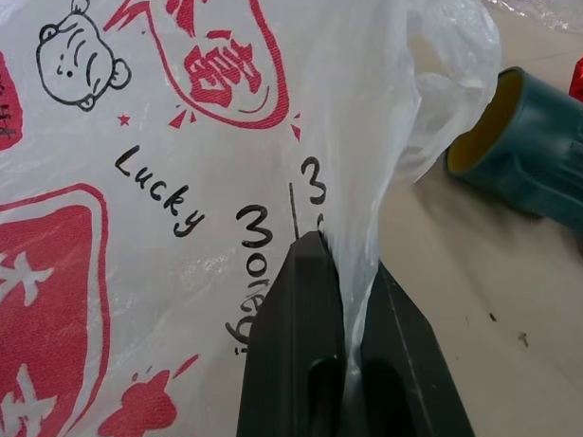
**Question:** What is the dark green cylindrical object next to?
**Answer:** It is on the pale surface, to the right of the printed plastic bag.

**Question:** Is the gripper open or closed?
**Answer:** Closed on the plastic

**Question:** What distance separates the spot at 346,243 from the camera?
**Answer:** Approximately 7.7 cm.

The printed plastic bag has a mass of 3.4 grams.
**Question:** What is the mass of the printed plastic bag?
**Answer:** 3.4 grams

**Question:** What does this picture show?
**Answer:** A black gripper pinches a translucent white plastic bag with red and black printing above a pale surface, with a dark green cylindrical object lying off to the right.

